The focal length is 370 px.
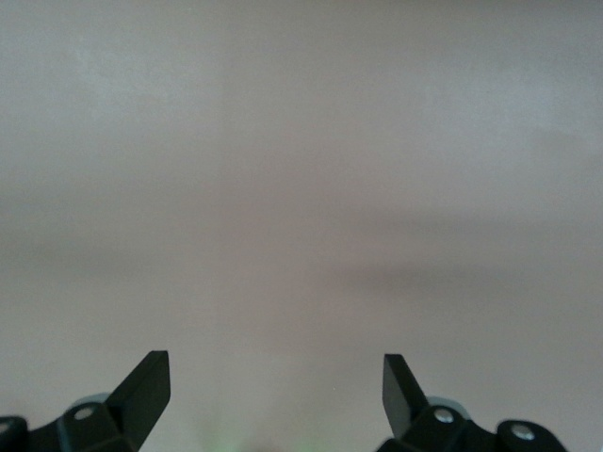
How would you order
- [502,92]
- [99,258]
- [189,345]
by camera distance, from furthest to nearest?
[189,345], [99,258], [502,92]

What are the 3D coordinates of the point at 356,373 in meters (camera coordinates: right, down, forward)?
(0.092, 0.254, 0.633)

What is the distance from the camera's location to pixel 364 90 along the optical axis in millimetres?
520

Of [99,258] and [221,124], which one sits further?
[99,258]

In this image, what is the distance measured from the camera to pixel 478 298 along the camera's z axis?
60.7cm

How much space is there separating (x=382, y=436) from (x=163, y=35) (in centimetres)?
75.2

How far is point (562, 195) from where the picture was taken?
56.9 cm

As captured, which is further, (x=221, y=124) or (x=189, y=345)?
(x=189, y=345)

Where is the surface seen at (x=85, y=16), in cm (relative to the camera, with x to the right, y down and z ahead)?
(-29.2, -28.2, 48.3)

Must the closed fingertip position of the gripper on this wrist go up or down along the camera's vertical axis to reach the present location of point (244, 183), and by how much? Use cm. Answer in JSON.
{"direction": "up", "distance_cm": 12.6}

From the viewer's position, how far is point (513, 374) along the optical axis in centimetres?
64.5

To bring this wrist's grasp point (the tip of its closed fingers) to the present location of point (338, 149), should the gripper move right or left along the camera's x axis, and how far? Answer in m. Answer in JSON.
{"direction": "right", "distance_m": 0.062}

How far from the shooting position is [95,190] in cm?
54.0

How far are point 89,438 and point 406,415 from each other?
9.2 cm

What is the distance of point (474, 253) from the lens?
0.588 meters

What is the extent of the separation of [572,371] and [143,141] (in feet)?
2.687

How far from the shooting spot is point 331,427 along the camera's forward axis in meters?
0.660

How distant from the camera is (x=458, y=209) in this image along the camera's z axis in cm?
56.9

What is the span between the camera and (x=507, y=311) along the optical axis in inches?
24.20

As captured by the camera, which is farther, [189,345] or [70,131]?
[189,345]

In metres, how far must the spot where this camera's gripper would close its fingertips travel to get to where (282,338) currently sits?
0.466

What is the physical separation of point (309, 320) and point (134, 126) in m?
0.401

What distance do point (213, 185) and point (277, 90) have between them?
166 millimetres

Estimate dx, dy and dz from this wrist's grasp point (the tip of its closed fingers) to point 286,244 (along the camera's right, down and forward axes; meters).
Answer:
(-0.016, -0.033, 0.407)

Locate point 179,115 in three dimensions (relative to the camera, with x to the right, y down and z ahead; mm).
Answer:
(-177, -160, 518)

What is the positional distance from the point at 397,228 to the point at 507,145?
0.206 metres

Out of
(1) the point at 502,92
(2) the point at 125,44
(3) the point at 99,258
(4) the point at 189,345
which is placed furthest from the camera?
(4) the point at 189,345
